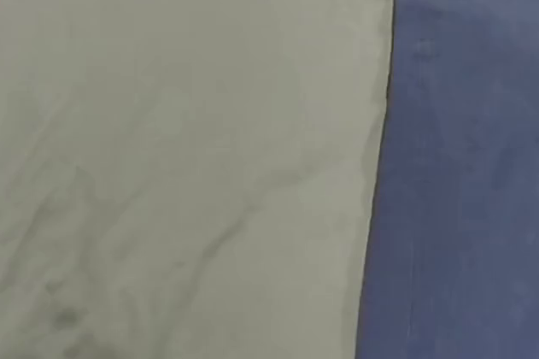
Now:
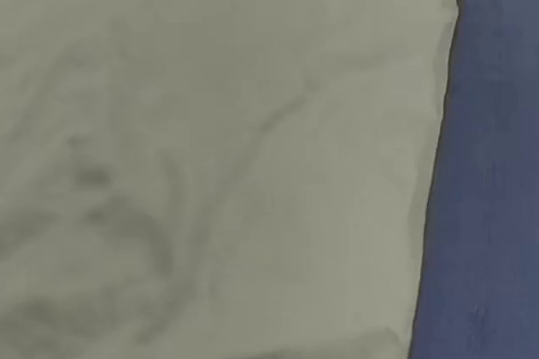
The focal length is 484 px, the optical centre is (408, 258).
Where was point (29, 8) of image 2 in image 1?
[10, 164]
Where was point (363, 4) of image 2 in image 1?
[298, 117]
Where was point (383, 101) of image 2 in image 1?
[317, 207]
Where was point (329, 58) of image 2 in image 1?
[267, 175]
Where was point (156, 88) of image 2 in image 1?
[118, 228]
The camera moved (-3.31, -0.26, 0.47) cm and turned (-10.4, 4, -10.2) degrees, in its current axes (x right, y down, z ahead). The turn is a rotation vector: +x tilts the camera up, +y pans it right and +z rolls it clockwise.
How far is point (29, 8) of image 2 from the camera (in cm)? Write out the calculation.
Match in image 1: (10, 164)
Lens distortion: too large to triangulate
Depth ≈ 18.2 cm
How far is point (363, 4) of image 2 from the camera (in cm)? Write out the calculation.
Match in image 1: (298, 117)
Lens distortion: too large to triangulate
Depth ≈ 20.9 cm
